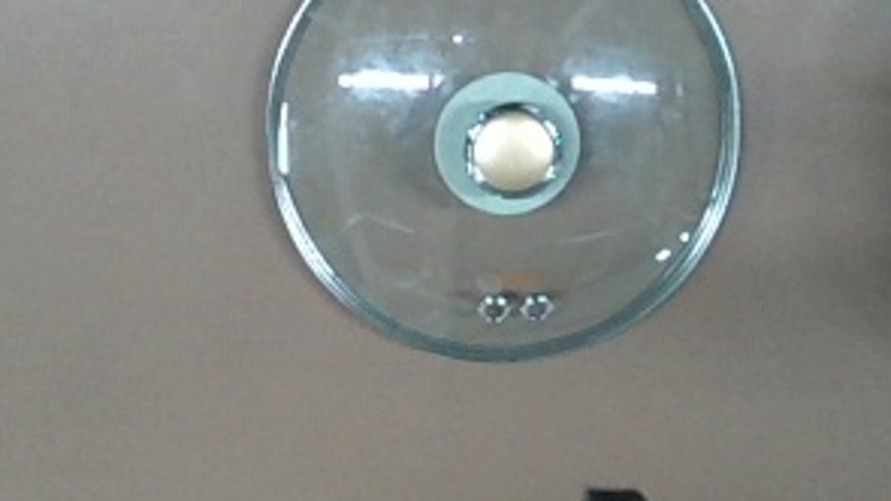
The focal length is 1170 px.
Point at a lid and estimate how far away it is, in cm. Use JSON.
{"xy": [505, 89], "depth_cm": 56.9}
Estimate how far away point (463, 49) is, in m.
0.600
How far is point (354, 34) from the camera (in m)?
0.603
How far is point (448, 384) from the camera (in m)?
0.621
